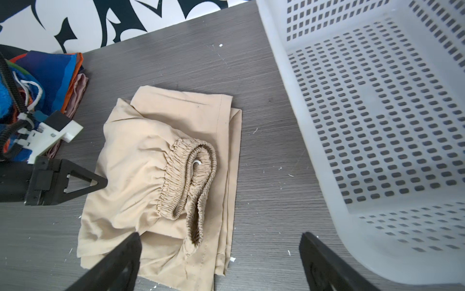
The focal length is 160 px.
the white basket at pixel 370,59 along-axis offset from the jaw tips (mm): 225
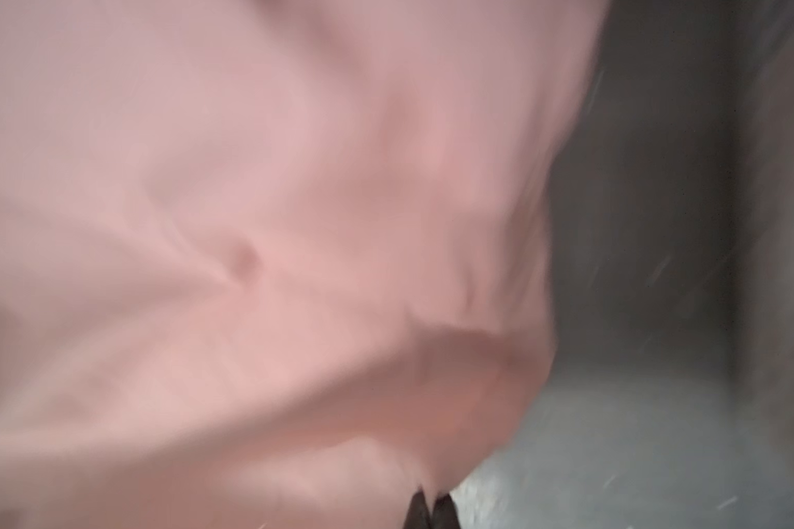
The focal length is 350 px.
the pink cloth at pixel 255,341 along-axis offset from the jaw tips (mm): 43
